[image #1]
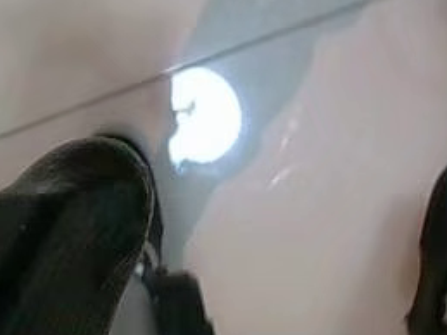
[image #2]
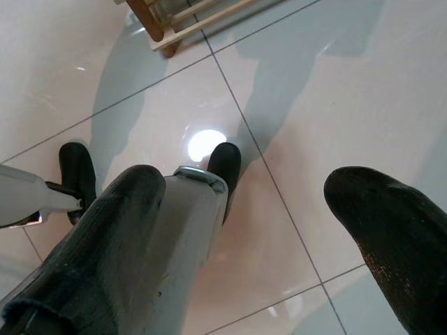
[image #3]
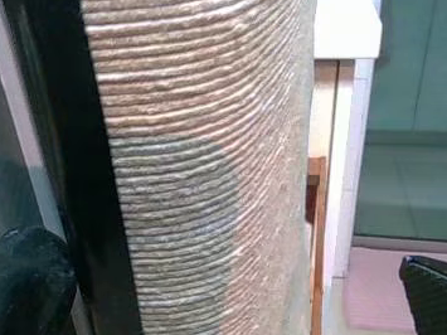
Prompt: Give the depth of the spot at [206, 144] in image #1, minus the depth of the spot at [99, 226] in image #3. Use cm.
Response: 58.4 cm

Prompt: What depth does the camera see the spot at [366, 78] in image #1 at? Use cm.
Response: 64.8 cm

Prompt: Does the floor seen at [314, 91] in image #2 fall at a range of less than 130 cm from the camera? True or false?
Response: True

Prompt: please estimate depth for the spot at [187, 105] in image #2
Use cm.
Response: 60.6 cm

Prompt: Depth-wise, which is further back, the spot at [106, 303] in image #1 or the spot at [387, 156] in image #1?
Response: The spot at [387, 156] in image #1

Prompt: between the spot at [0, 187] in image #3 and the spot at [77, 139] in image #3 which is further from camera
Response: The spot at [0, 187] in image #3

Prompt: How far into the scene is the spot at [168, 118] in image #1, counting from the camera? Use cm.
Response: 64.4 cm

